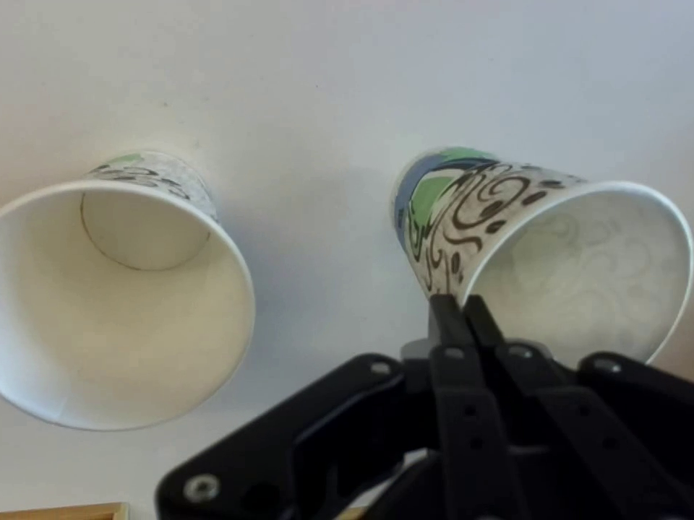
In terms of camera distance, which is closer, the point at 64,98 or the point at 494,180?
the point at 494,180

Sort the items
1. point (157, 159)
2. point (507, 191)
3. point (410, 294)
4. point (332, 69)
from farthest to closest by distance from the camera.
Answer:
1. point (410, 294)
2. point (332, 69)
3. point (157, 159)
4. point (507, 191)

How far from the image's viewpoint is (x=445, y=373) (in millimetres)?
117

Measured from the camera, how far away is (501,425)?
0.305 feet

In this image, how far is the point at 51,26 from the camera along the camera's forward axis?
0.772 ft

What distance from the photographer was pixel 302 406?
10.6cm

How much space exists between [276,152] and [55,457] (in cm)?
22.1

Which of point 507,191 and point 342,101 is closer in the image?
point 507,191

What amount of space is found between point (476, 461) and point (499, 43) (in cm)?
25.6

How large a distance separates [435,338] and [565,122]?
0.713 feet

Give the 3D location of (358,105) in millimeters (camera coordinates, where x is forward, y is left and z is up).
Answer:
(278, -6, 81)

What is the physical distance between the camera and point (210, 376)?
201 mm

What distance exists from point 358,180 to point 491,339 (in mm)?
175

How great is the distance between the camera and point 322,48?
0.264 m

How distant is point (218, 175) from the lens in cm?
27.6

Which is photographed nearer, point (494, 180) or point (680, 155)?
point (494, 180)

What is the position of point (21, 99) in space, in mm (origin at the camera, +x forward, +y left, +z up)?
(243, 146, 72)

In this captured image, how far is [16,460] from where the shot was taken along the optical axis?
31.1cm

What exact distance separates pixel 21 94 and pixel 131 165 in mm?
77

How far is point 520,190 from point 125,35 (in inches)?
7.45

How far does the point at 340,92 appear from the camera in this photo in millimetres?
274

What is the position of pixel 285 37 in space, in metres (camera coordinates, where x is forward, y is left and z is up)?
(0.258, 0.030, 0.108)

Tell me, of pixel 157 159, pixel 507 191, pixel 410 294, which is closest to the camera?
pixel 507 191
